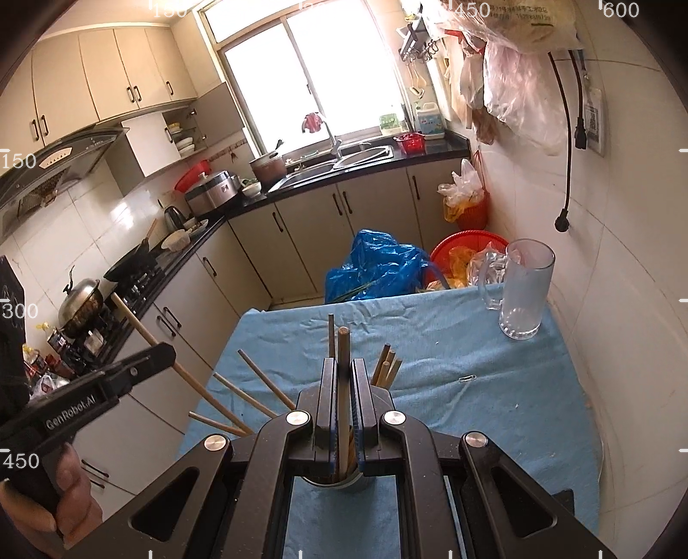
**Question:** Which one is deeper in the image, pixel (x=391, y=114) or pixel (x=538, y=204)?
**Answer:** pixel (x=391, y=114)

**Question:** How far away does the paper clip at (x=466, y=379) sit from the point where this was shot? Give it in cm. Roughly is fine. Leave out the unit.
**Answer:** 35

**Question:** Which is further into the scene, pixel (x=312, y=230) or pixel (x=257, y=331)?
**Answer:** pixel (x=312, y=230)

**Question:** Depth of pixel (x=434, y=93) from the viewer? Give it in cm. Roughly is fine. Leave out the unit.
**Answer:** 113

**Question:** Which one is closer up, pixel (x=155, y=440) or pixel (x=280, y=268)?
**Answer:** pixel (x=155, y=440)

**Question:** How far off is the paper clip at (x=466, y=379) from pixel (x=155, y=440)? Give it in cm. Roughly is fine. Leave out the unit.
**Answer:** 116

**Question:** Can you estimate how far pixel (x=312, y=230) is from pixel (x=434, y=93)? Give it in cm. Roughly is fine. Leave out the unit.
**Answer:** 113

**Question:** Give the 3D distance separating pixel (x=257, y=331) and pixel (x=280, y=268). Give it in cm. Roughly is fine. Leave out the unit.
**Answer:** 114

